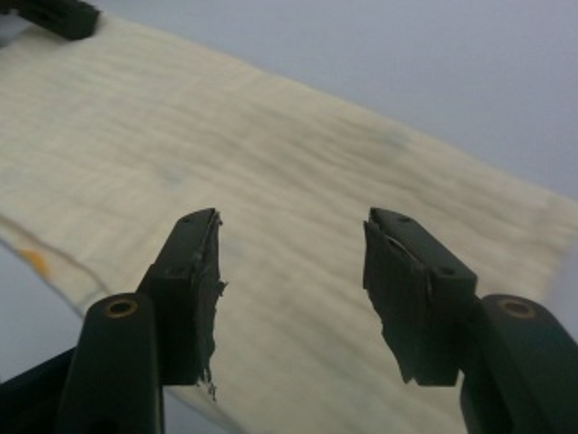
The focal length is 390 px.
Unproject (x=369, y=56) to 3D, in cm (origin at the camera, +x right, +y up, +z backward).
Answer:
(4.5, 9.0, -22.3)

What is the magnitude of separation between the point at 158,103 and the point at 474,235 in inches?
6.64

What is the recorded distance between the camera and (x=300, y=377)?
144 millimetres

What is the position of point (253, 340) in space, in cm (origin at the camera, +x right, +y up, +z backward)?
(-1.4, -4.8, -15.0)

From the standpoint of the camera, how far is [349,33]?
0.233 meters

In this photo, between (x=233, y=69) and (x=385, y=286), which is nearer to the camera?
(x=385, y=286)

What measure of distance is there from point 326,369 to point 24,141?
18.9 cm

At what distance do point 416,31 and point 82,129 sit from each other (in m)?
0.196

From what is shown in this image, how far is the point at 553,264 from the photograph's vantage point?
0.164m

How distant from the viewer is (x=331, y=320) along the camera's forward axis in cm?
15.4

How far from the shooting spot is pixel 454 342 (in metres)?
0.074

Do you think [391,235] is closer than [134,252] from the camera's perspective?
Yes

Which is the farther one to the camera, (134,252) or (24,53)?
(24,53)

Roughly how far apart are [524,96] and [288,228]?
14.0 centimetres

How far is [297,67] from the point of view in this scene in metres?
0.221

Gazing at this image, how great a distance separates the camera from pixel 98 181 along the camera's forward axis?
0.185 meters

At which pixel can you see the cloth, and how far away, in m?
(194, 136), 0.198 m

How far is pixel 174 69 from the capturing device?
0.222 m
